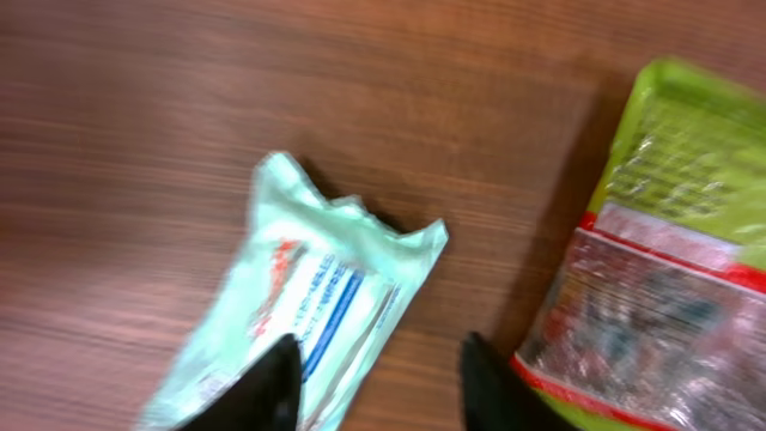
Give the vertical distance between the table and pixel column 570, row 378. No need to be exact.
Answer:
0.02 metres.
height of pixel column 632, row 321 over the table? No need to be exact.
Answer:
0.02 metres.
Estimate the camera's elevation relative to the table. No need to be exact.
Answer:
0.17 metres.
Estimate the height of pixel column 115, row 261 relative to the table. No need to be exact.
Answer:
0.00 metres.
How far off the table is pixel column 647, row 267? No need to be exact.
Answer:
0.02 metres.
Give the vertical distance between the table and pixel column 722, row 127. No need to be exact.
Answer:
0.02 metres.
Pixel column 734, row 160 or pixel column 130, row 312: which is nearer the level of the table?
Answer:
Pixel column 130, row 312.
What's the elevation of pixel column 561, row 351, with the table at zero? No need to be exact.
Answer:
0.02 metres.
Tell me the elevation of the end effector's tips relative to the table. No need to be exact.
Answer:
0.08 metres.
